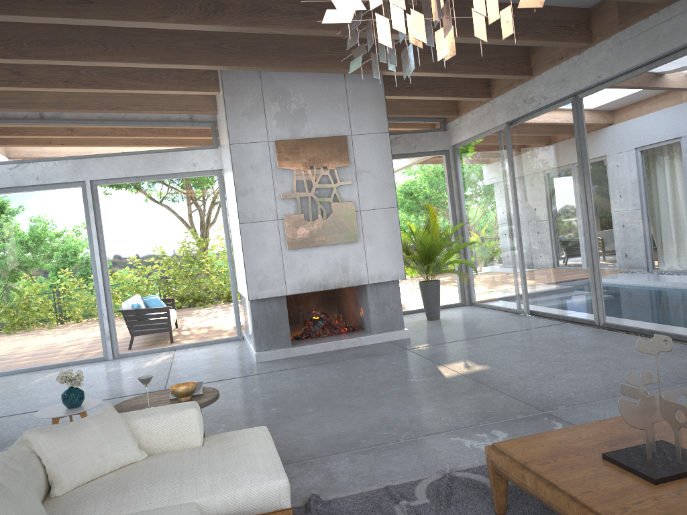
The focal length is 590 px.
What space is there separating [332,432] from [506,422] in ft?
4.04

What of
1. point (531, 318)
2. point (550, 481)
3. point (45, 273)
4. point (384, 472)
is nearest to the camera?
point (550, 481)

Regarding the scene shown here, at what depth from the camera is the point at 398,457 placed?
3676 mm

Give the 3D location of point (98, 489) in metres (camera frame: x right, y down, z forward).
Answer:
(-1.19, 1.12, 2.89)

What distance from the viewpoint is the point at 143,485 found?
2.87m

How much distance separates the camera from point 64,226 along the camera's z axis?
8.76 metres

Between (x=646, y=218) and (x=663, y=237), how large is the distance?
0.29 metres

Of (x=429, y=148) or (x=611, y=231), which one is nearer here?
(x=611, y=231)

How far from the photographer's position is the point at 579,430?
281cm

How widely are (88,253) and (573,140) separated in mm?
6894

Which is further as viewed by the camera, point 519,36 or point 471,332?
point 471,332

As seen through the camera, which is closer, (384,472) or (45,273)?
(384,472)

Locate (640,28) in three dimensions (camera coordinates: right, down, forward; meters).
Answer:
(2.83, -2.18, 5.67)

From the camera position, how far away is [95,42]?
6273mm

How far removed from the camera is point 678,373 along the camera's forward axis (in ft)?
15.6

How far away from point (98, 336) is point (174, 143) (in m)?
3.12

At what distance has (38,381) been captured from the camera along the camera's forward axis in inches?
306

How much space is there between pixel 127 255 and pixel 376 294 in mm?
3898

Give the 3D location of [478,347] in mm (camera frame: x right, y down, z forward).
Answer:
(1517, 1005, 6678)

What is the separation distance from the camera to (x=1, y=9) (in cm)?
500

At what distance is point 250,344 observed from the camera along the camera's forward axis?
8.07 meters

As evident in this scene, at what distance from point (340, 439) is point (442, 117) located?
6.79 m

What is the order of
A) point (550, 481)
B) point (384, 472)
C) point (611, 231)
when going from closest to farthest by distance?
point (550, 481) → point (384, 472) → point (611, 231)
